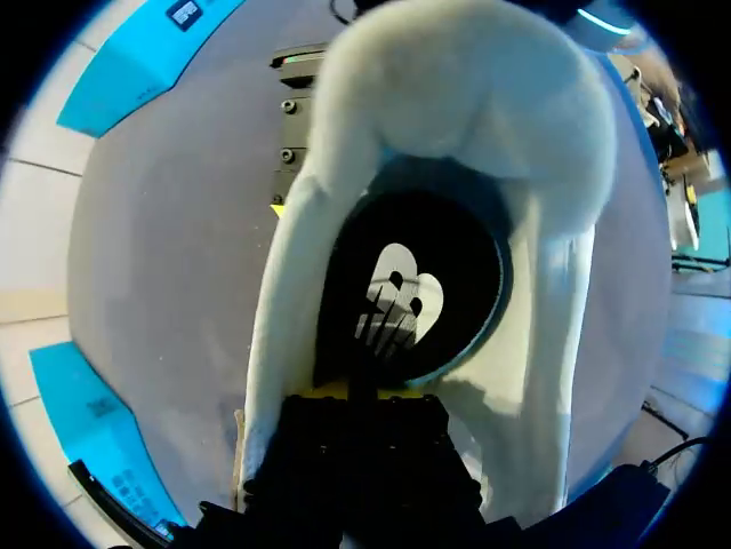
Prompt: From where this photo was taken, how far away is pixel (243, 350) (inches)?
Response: 5.6 inches

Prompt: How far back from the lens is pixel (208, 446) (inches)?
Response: 5.9 inches

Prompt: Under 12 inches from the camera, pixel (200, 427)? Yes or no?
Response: yes

